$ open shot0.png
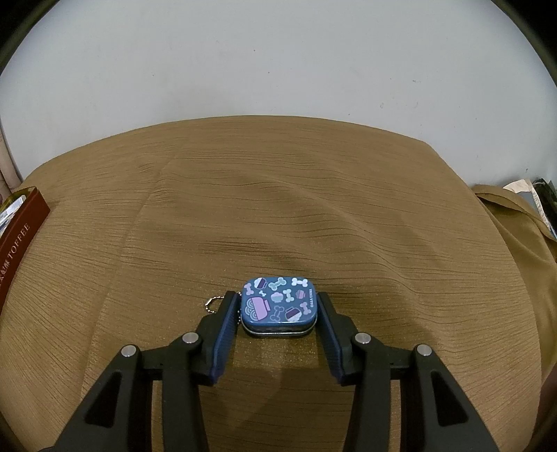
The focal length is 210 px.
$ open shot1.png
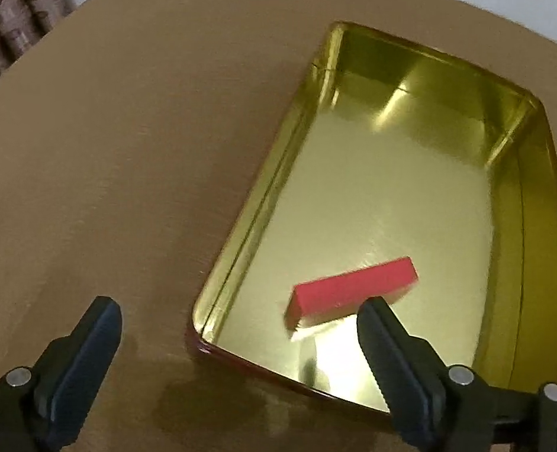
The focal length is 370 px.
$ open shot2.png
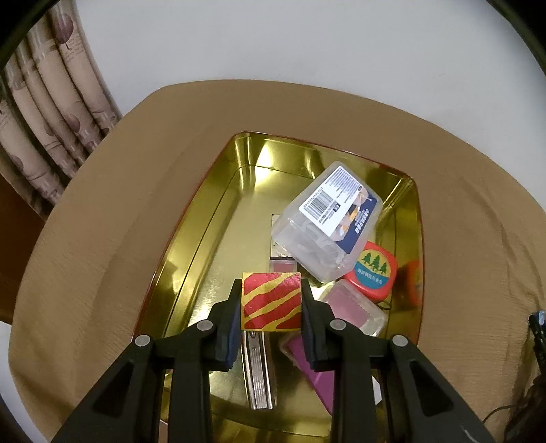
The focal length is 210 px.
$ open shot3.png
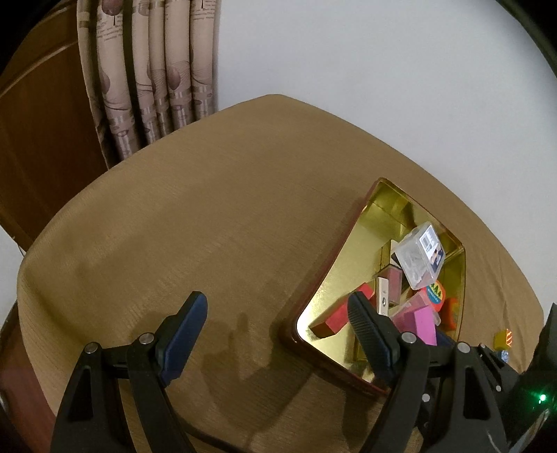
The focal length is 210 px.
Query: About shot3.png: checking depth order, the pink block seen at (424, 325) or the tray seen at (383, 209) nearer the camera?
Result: That would be the pink block.
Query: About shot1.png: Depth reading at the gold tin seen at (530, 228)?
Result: About 19.3 cm.
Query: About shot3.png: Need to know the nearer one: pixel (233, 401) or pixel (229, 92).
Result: Pixel (233, 401) is nearer.
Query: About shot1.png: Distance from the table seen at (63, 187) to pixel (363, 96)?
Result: 23.1 cm
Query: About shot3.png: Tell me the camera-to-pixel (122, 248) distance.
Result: The camera is 19.3 cm from pixel (122, 248).
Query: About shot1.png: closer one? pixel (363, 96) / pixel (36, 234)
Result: Pixel (36, 234) is nearer the lens.
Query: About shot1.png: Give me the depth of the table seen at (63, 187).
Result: 22.2 cm, roughly.
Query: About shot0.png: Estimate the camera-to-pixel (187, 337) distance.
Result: The depth is 7.2 cm.
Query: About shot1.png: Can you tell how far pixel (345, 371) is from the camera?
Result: Pixel (345, 371) sits about 17.4 cm away.
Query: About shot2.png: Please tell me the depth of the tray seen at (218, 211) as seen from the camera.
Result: The tray seen at (218, 211) sits about 18.5 cm away.
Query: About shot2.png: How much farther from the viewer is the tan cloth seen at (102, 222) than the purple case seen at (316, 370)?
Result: It's 13.1 cm farther away.
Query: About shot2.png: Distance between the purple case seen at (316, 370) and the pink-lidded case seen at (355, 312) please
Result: roughly 8.0 cm
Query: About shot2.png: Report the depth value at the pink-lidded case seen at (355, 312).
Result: It's 13.3 cm away.
